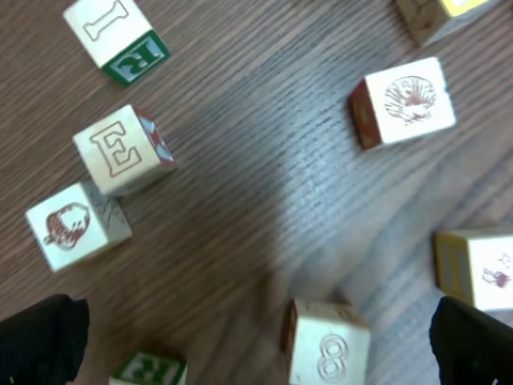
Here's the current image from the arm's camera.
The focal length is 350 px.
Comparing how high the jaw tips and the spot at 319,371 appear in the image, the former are higher.
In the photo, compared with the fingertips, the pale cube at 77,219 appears higher.
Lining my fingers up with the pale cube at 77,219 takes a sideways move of 3 inches to the left.
